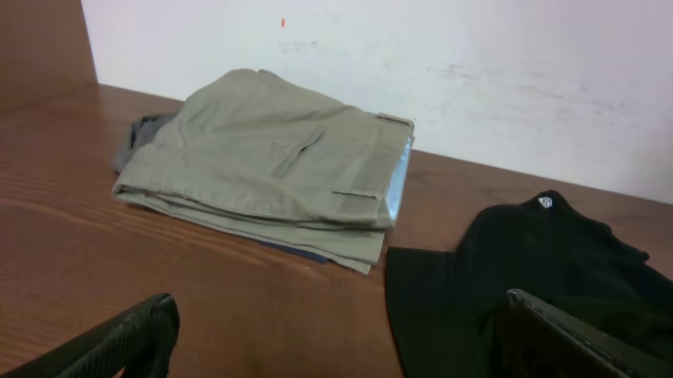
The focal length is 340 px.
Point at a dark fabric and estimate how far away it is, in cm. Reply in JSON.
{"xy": [533, 248], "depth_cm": 39.6}
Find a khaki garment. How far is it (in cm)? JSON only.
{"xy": [267, 164], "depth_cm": 36.9}
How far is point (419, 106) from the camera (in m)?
0.57
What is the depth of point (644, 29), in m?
0.46
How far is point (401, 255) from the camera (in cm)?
35.5
